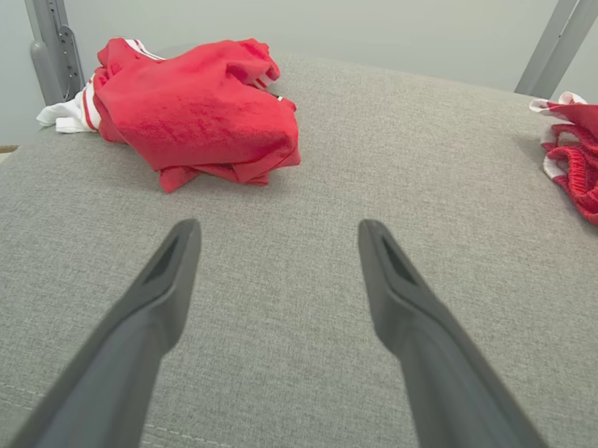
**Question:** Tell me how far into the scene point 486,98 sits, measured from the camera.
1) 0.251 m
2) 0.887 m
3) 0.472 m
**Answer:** 3

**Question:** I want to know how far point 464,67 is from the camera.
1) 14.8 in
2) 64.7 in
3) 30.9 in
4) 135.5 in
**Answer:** 3

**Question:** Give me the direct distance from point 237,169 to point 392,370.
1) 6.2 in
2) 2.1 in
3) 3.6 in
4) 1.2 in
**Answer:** 1

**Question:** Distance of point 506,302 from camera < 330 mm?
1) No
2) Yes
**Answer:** 2

